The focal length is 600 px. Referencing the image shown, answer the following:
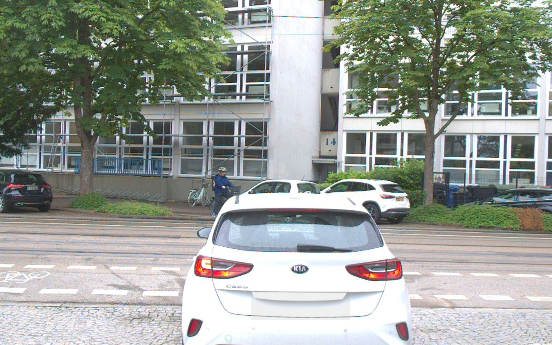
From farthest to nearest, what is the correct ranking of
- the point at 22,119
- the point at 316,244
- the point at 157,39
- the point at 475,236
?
the point at 22,119, the point at 157,39, the point at 475,236, the point at 316,244

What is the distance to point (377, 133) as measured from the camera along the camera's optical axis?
39316mm

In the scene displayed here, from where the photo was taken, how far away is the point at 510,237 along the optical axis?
17.9 metres

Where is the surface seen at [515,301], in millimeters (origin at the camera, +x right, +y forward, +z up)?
(3415, 8702, -1759)

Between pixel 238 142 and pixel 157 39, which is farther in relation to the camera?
pixel 238 142

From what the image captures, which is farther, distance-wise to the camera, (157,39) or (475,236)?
(157,39)

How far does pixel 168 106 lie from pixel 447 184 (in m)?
16.5

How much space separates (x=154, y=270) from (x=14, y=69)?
55.1ft

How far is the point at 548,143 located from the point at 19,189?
27.5 m

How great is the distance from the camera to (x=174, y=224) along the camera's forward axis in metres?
18.6

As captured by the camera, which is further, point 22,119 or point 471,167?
point 471,167

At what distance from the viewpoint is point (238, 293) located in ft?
13.8

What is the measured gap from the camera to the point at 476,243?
15578 millimetres

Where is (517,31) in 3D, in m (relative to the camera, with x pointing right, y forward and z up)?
(8.80, 22.26, 4.90)

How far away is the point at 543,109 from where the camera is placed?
111 ft

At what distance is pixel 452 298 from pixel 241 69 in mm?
25361

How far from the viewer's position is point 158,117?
106ft

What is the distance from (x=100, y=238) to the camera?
13.8 metres

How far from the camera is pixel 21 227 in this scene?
1553cm

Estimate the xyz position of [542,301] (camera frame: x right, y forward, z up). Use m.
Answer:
(3.83, 8.80, -1.77)

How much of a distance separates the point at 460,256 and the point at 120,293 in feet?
24.8

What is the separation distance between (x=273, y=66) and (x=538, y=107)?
50.3ft

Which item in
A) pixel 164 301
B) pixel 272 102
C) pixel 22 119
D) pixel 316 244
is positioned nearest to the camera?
pixel 316 244
